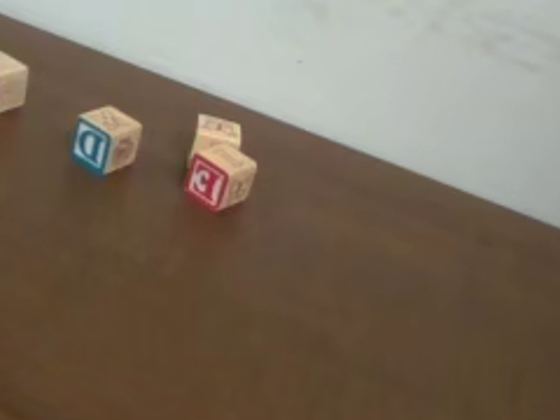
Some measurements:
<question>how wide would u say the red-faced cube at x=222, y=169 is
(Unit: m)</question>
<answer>approximately 0.042 meters</answer>
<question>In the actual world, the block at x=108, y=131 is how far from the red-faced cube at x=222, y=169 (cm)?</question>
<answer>approximately 7.4 centimeters</answer>
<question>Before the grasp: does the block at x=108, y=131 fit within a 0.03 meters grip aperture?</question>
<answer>no</answer>
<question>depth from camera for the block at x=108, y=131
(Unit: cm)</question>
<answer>approximately 46.8 centimeters</answer>
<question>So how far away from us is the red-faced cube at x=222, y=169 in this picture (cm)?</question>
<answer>approximately 46.9 centimeters</answer>
